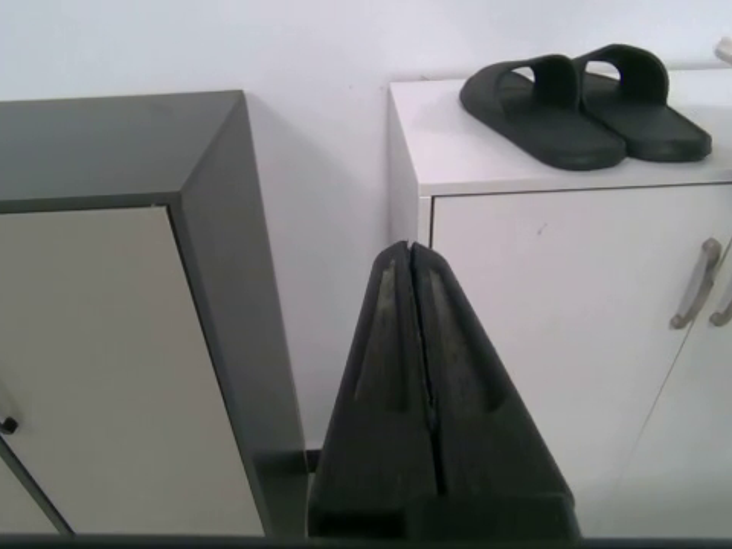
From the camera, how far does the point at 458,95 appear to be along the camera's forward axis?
1.961 feet

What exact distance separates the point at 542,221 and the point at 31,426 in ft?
1.931

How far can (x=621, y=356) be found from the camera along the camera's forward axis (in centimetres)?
53.0

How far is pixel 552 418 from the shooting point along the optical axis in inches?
23.31

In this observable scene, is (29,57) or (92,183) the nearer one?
(92,183)

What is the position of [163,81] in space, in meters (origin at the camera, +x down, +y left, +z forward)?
(-0.249, 0.262, 0.643)

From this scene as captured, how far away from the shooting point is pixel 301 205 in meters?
0.762

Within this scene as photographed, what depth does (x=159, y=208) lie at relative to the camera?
0.393m

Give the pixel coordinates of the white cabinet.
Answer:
(571, 290)

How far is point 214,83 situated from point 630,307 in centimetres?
56.1

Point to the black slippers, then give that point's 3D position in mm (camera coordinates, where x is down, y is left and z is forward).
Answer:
(584, 105), at (-168, -217, 494)

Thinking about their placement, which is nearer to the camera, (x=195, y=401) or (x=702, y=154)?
(x=702, y=154)

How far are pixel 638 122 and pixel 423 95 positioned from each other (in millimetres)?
248

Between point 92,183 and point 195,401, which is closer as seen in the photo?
point 92,183

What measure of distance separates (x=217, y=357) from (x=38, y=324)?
6.54 inches

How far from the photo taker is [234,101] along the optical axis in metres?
0.608

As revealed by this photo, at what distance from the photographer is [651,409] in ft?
1.941

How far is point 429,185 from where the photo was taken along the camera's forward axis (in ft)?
1.299

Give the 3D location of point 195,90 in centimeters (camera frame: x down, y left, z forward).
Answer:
(-24.1, 22.3, 65.2)
